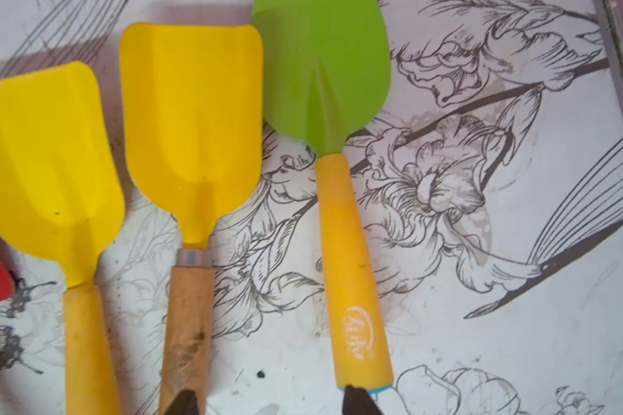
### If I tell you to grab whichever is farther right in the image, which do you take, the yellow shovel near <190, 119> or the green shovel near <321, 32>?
the green shovel

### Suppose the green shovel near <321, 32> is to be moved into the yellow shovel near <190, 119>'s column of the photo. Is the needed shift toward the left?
yes

